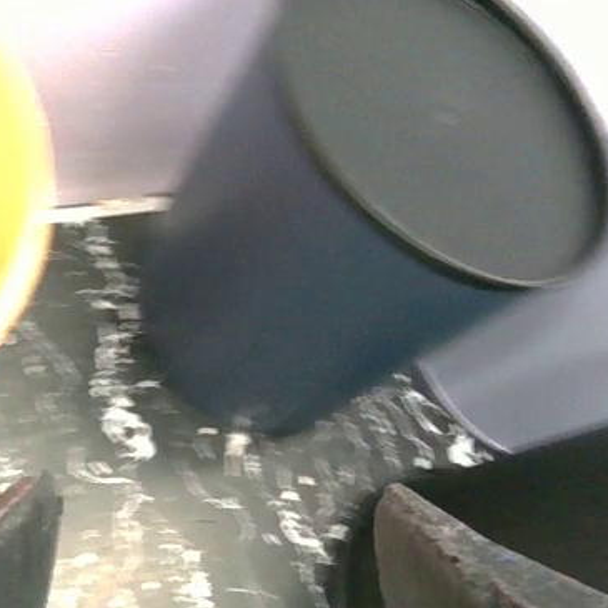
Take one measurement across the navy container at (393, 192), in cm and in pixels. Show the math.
True size ≈ 32.4 cm
Opposite edges: (140, 302), (559, 62)
Size in pixels = √((559 − 140)² + (302 − 62)²) = 483 px
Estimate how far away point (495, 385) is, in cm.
62.7
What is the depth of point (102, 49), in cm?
45.8
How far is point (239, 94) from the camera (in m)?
0.397
